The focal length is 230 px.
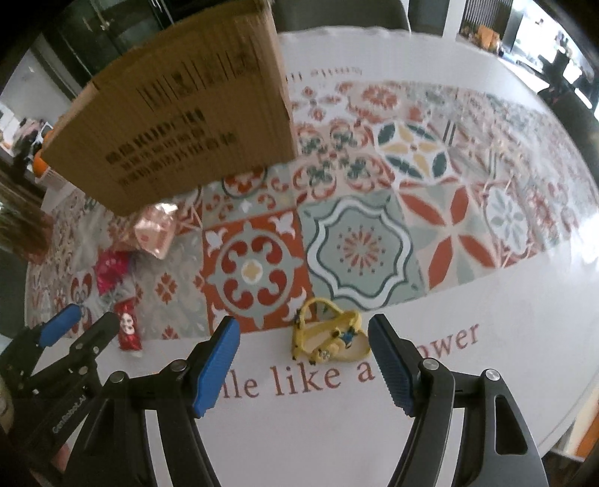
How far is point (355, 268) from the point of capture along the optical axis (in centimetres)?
18.2

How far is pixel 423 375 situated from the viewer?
0.066 meters

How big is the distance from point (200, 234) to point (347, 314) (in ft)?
0.499

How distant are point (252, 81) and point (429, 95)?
10.80 inches

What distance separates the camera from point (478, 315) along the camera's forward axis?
0.158m

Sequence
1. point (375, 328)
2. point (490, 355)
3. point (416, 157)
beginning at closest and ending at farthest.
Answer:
point (375, 328)
point (490, 355)
point (416, 157)

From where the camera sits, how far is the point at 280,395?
160mm

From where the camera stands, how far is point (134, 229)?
0.168m

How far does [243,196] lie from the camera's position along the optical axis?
0.691 feet

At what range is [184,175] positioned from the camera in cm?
19.3

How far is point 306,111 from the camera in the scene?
0.778ft

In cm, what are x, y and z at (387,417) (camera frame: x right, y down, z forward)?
(6.9, 13.0, 14.6)

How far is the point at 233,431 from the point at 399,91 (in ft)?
1.438

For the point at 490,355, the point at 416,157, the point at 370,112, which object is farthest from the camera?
the point at 370,112

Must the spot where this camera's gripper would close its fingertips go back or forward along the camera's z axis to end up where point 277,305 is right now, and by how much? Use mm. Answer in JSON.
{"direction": "forward", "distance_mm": 51}

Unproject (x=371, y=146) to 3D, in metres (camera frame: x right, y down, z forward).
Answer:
(0.072, -0.116, 0.213)

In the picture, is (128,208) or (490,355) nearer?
(490,355)

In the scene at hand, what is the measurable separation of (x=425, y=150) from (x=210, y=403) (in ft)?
0.912

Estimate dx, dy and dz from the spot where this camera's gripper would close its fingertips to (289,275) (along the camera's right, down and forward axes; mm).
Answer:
(-12, -22, 56)

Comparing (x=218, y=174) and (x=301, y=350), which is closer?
(x=301, y=350)

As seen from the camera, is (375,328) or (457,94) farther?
(457,94)

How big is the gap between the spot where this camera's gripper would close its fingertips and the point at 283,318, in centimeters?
5.2

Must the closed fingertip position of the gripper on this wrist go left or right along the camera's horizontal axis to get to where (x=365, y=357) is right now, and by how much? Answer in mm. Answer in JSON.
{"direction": "right", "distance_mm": 47}

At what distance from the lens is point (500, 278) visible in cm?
16.2

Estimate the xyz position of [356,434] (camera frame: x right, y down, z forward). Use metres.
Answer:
(0.044, 0.144, 0.145)

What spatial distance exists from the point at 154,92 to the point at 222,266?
0.504 ft

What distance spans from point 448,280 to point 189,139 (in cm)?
24.5
